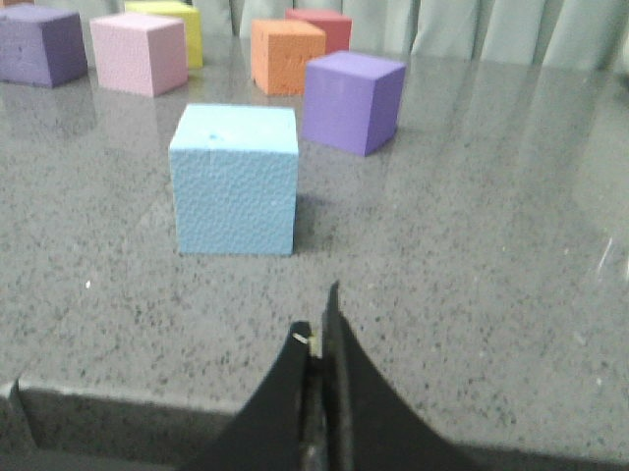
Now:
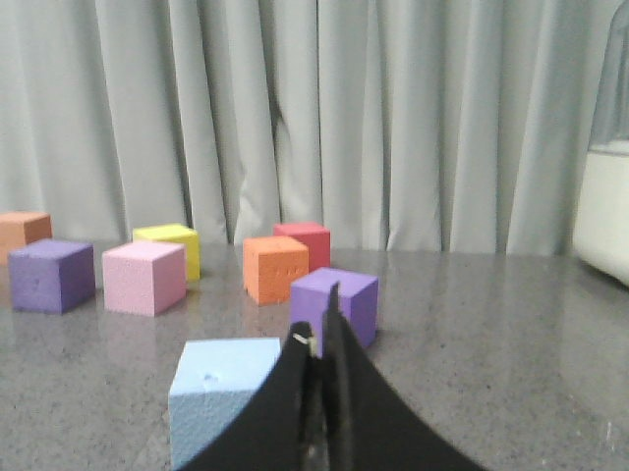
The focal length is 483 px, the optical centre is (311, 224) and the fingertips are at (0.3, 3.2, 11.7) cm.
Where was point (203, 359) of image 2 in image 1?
[207, 121]
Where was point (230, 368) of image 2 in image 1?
[238, 132]
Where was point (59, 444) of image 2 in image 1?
[56, 203]
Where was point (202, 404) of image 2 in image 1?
[208, 163]
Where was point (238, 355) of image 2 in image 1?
[246, 121]
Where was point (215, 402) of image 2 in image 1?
[222, 162]
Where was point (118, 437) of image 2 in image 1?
[119, 201]
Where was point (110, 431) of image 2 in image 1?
[110, 195]
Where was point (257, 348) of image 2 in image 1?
[269, 117]
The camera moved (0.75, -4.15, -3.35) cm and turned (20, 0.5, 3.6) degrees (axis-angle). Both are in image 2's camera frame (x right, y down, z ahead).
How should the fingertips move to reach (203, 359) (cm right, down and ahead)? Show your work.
Match in image 1: (207, 121)
Lens distortion: small
With the camera's turn undone = (207, 121) rotated by (-20, -0.5, -3.6) degrees = (203, 298)
Shift in y = 298 - 359 = -61 px
Pixels from centre = 298 - 224 = 74 px
Depth = (focal length * move down - pixels from centre * move ahead) / shift = (483 * (-4.15) - 74 * (-3.35)) / (-61) = (-2004.45 - (-247.9)) / (-61) = -1756.55 / (-61) = 28.8 cm
Right of the camera = (x - centre x) * depth / focal length = (203 - 311) * 28.8 / 483 = -6.4 cm
Down from the camera = (y - centre y) * depth / focal length = (359 - 224) * 28.8 / 483 = 8.0 cm
From the fingertips = (right, down, depth) - fingertips = (-6.4, 8.0, 28.8) - (0.3, 3.2, 11.7) = (-6.7, 4.8, 17.1) cm
Would the fingertips close on that exact spot? no
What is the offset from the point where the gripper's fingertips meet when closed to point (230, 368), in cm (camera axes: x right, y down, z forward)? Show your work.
Match in image 1: (238, 132)
Lens distortion: small
With the camera's turn undone = (238, 132) rotated by (-20, -0.5, -3.6) degrees = (234, 307)
Shift in y = 307 - 368 = -61 px
Pixels from centre = 307 - 224 = 83 px
Depth = (focal length * move down - pixels from centre * move ahead) / shift = (483 * (-4.15) - 83 * (-3.35)) / (-61) = (-2004.45 - (-278.05)) / (-61) = -1726.4 / (-61) = 28.3 cm
Right of the camera = (x - centre x) * depth / focal length = (230 - 311) * 28.3 / 483 = -4.7 cm
Down from the camera = (y - centre y) * depth / focal length = (368 - 224) * 28.3 / 483 = 8.4 cm
From the fingertips = (right, down, depth) - fingertips = (-4.7, 8.4, 28.3) - (0.3, 3.2, 11.7) = (-5.0, 5.2, 16.6) cm
Would the fingertips close on that exact spot? no
